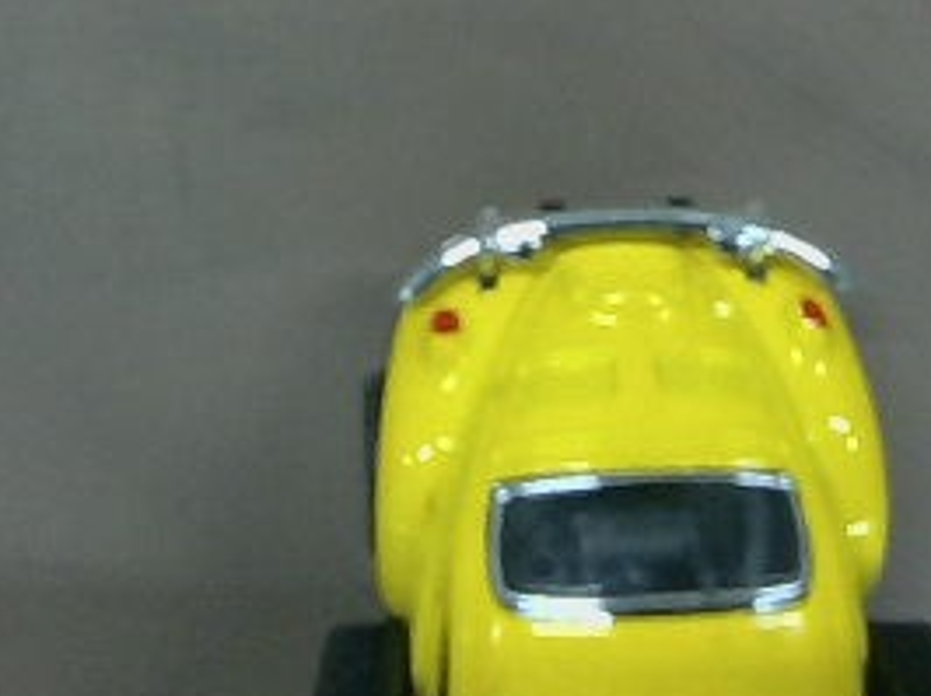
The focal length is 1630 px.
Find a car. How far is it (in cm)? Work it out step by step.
Pixel: (624, 456)
Edges: (383, 587), (869, 587)
Span in the image = 869 - 383 = 486 px
Real span: about 4.3 cm
Depth = focal length * real span / span in the image = 1630 * 4.3 / 486 = 14.4 cm
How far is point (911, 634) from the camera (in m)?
0.154
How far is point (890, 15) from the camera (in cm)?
16.3
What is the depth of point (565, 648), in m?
0.130
